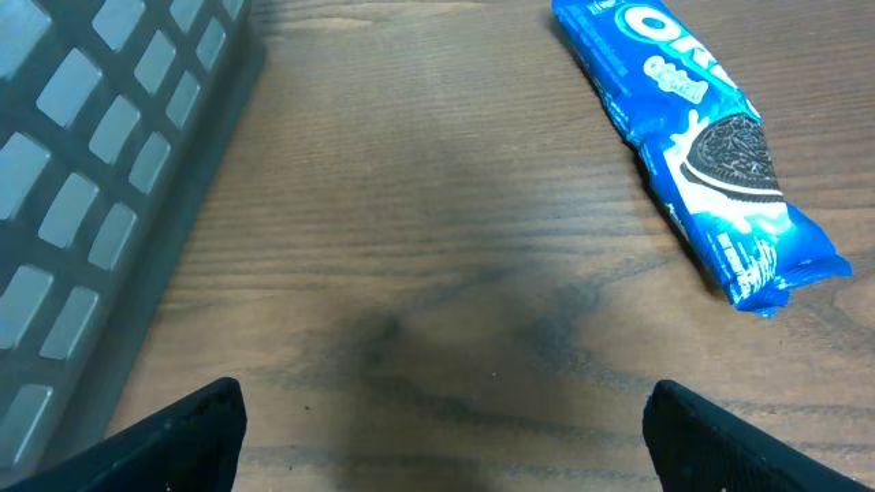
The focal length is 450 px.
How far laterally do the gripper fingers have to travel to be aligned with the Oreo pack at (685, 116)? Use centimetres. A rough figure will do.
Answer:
right 11 cm
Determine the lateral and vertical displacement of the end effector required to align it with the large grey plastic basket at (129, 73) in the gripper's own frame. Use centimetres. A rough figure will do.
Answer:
left 12 cm, up 6 cm
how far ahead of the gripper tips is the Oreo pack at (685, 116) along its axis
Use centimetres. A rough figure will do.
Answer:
13 cm
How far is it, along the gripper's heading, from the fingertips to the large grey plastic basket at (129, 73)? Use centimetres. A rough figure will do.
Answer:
11 cm
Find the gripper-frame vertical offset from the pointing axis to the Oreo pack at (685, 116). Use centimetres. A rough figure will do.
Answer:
up 4 cm
